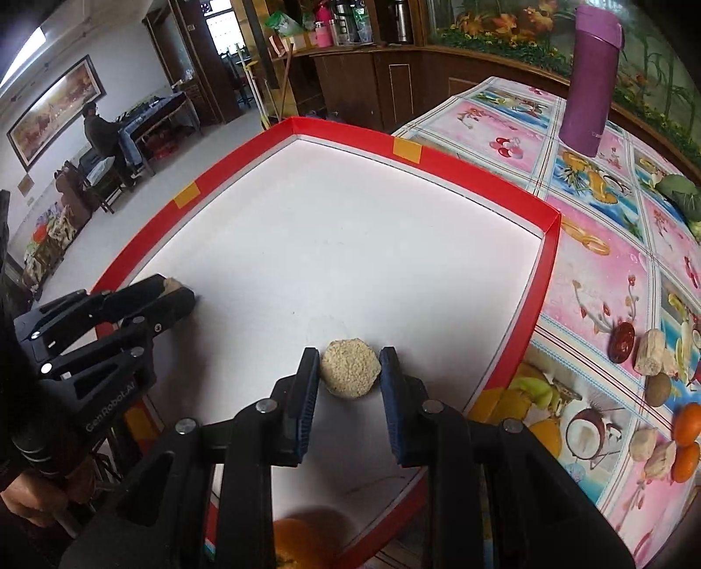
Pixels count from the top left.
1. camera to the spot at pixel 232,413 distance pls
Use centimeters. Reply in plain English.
The spot at pixel 232,413 appears at a camera distance of 12 centimeters.
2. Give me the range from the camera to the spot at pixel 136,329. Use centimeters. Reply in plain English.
The range from the camera to the spot at pixel 136,329 is 10 centimeters.
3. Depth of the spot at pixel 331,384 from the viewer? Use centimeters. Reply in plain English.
The camera sees the spot at pixel 331,384 at a depth of 11 centimeters.
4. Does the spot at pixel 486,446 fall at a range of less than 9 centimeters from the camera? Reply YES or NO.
YES
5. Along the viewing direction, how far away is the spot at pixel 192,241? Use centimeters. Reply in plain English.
The camera is separated from the spot at pixel 192,241 by 20 centimeters.
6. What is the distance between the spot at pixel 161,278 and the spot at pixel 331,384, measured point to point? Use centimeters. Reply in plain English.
The spot at pixel 331,384 lies at a distance from the spot at pixel 161,278 of about 13 centimeters.
